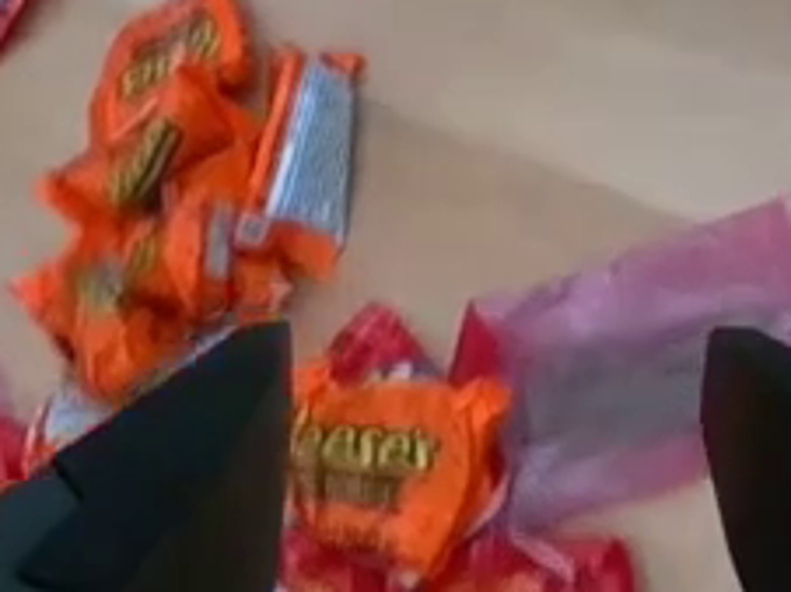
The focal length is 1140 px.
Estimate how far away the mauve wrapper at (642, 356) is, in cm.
29.1
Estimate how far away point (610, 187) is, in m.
0.32
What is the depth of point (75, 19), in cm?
45.6
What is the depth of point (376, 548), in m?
0.28
